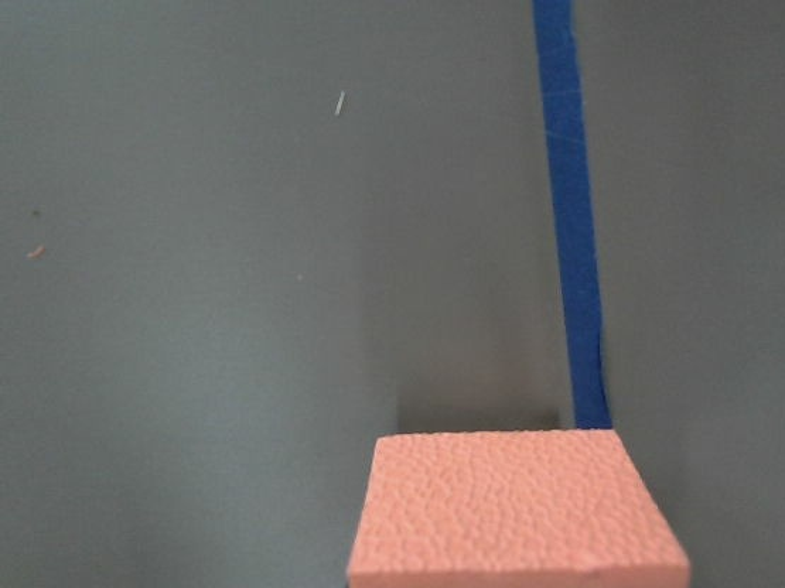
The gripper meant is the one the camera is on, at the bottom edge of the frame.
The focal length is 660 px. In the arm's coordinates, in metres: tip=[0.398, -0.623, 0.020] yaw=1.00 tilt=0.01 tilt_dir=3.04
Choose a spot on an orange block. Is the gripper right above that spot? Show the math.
Orange block: pixel (516, 554)
Spot straight below the gripper: (499, 543)
Error right in the picture ~ 0.000 m
Error up in the picture ~ 0.026 m
Picture right, in the arm's axes = (cos(yaw), sin(yaw)) = (cos(1.00), sin(1.00)) = (0.540, 0.841)
Picture up, in the arm's axes = (-sin(yaw), cos(yaw)) = (-0.841, 0.540)
Move = error right * picture right + error up * picture up = 0.000 * (0.540, 0.841) + 0.026 * (-0.841, 0.540) = (-0.022, 0.014) m
Target = tip + move = (0.398, -0.623) + (-0.022, 0.014) = (0.376, -0.609) m
Length of the move = sqrt((-0.022)**2 + 0.014**2) = 0.026 m
Lined up (within 0.02 m)? 0.026 >= 0.02, so no
